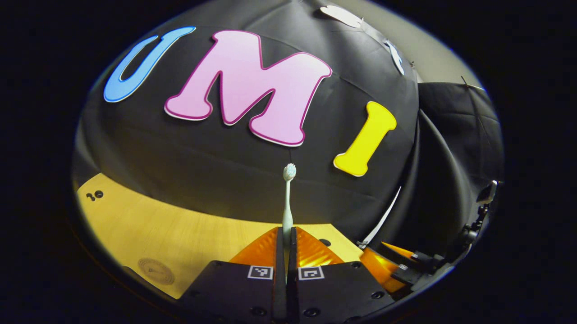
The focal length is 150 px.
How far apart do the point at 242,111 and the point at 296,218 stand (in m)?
0.432

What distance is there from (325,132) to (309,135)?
5.3 cm

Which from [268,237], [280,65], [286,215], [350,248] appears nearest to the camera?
[268,237]

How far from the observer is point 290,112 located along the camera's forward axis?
1.120 ft

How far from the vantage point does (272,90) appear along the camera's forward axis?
30.4 centimetres

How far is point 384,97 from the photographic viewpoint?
414mm

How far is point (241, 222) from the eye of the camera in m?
0.438

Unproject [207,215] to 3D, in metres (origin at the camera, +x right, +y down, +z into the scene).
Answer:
(-0.268, 0.190, 0.398)

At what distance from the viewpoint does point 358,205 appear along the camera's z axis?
57.1 cm

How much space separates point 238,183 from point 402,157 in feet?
2.498

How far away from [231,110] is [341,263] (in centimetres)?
34.8

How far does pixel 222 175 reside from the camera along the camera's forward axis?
350 millimetres

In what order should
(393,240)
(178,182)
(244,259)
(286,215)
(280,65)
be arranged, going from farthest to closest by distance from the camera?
(393,240), (178,182), (280,65), (286,215), (244,259)

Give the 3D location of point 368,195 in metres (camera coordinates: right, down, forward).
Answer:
(0.359, 0.154, 0.567)

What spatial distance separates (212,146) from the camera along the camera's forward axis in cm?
31.1

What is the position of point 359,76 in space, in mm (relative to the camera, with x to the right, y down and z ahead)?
(239, -340, 354)

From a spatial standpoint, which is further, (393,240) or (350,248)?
(393,240)

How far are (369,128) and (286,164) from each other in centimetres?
32.7

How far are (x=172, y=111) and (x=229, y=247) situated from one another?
0.410 meters

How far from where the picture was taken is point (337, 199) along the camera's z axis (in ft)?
1.684

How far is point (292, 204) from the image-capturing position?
458mm
